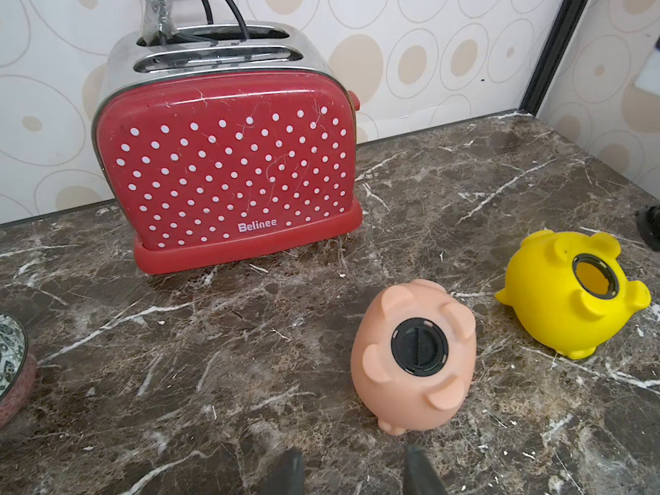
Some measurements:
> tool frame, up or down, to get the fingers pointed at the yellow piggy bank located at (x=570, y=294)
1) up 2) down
2
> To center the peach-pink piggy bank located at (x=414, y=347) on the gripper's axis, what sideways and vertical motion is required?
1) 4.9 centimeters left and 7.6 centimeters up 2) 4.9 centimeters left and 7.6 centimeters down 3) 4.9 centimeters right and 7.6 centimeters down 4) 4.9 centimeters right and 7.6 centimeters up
3
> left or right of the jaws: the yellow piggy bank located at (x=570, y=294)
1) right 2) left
1
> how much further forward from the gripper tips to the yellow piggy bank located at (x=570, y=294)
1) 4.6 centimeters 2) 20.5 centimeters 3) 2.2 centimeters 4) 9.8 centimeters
2
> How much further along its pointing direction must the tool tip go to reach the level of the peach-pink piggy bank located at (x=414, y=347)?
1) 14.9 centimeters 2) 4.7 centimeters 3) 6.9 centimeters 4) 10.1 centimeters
1
